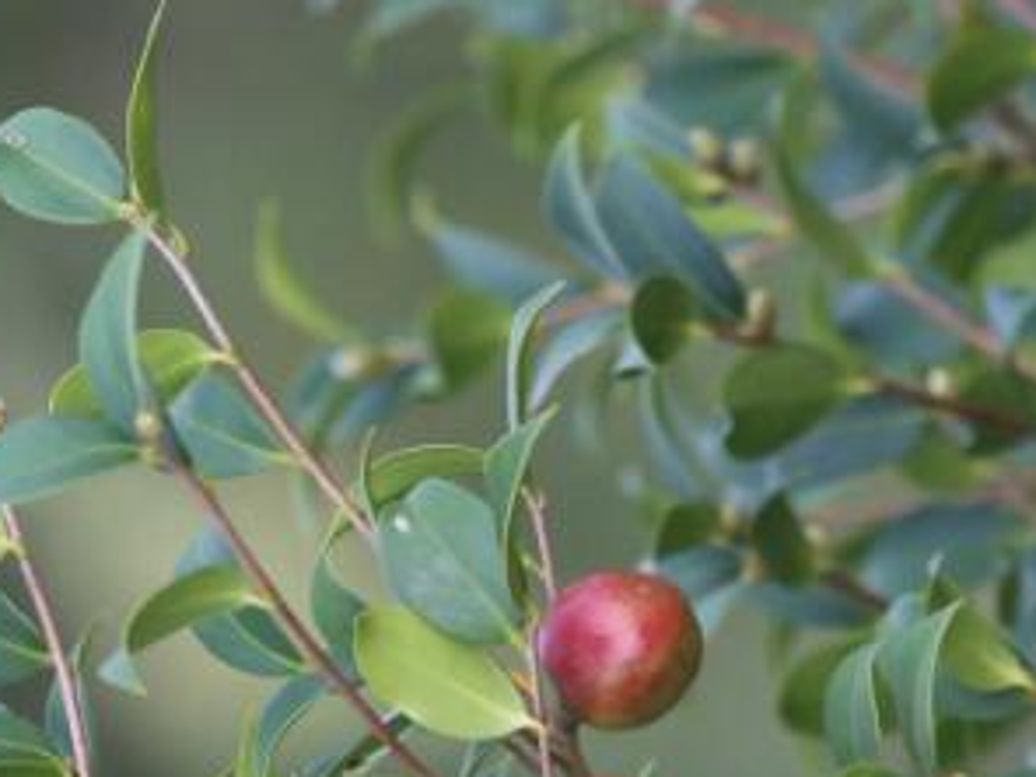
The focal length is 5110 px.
Determine the physical width of the red fruit at <621, 649>.
Looks like 3.0 cm.
Quick one: depth of the red fruit at <621, 649>?
About 100.3 cm.
